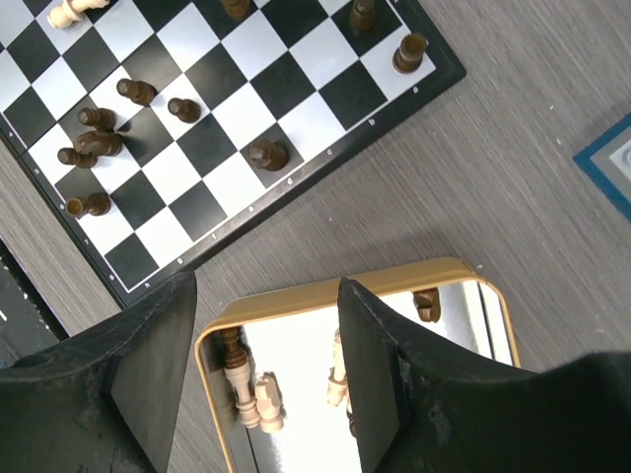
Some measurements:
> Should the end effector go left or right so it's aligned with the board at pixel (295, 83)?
right
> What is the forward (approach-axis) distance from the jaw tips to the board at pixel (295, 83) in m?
0.166
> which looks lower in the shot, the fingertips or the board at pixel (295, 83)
the fingertips
